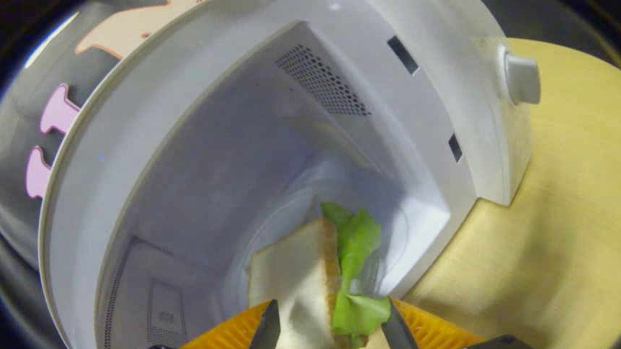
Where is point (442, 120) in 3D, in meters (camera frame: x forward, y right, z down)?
(0.113, 0.074, -0.038)

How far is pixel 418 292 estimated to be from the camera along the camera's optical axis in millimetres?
161

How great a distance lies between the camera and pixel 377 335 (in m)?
0.152

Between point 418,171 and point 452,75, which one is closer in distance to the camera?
point 452,75

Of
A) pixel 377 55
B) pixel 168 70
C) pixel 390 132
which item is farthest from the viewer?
pixel 390 132

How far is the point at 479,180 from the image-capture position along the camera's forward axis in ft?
0.481

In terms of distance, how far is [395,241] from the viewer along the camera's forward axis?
16.7 cm

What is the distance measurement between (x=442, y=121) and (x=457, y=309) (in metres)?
0.164

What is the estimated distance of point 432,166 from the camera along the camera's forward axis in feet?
0.406

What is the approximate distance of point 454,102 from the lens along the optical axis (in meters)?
0.103

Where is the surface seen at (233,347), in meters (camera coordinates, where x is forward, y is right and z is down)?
(0.069, -0.036, 0.083)

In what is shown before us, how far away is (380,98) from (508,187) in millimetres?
132

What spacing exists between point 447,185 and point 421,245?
0.056 meters

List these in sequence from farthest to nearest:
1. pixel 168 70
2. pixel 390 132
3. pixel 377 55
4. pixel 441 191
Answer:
pixel 441 191, pixel 390 132, pixel 377 55, pixel 168 70

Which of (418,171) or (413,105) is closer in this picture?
(413,105)

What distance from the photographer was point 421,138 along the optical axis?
11.2 centimetres

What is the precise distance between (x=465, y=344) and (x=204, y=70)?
0.155 m

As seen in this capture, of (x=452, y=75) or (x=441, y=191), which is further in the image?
(x=441, y=191)

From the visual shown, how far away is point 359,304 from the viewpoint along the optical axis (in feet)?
0.383

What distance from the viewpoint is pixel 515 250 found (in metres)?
0.126

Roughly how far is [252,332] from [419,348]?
0.265 ft

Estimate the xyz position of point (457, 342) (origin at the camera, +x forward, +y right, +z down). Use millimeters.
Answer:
(59, 65, 82)

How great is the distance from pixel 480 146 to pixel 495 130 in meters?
0.022
